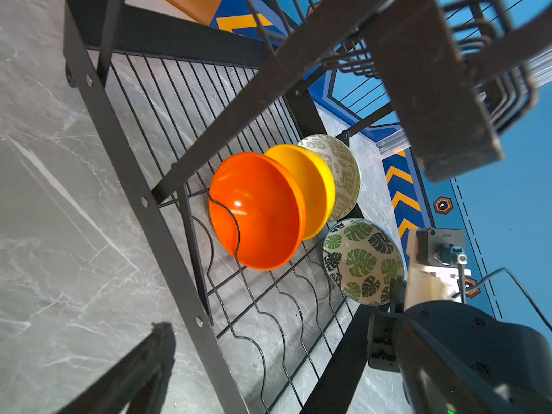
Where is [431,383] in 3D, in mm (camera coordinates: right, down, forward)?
(55, 59, 79)

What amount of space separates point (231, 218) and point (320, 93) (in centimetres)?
40.3

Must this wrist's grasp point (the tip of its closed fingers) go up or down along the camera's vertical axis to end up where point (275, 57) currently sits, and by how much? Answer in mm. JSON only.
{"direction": "up", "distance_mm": 96}

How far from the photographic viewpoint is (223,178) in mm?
247

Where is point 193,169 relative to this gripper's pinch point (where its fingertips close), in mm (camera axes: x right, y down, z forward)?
(-54, -70, 43)

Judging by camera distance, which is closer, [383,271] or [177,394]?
[177,394]

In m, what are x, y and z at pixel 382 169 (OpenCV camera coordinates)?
(0.315, -0.105, 0.663)

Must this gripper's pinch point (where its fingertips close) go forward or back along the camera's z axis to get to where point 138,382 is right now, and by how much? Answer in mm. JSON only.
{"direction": "back", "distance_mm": 24}

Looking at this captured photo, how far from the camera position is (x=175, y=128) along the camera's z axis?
0.275 metres

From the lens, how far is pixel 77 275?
7.59 inches

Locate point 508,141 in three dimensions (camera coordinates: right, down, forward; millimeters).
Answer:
(554, -147, 516)

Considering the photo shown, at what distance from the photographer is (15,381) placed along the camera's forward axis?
0.161m

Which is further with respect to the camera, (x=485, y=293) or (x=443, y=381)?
(x=485, y=293)

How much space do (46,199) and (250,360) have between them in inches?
9.22

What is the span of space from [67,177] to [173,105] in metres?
0.130

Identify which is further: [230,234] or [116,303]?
[230,234]

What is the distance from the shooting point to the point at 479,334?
124 mm

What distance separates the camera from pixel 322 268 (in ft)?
1.236

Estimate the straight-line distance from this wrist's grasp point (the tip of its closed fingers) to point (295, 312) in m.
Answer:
0.239

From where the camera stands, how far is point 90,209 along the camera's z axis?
0.687ft

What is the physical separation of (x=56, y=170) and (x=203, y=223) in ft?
0.414

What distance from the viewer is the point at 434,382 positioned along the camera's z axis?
3.05 inches

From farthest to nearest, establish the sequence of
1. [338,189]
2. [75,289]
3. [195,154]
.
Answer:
[338,189] > [75,289] > [195,154]

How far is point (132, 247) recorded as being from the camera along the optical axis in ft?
0.724

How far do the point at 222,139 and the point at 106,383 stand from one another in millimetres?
90

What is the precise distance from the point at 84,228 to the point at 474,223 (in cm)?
73.9

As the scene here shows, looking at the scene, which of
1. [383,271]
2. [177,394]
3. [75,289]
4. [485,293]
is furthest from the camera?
[485,293]
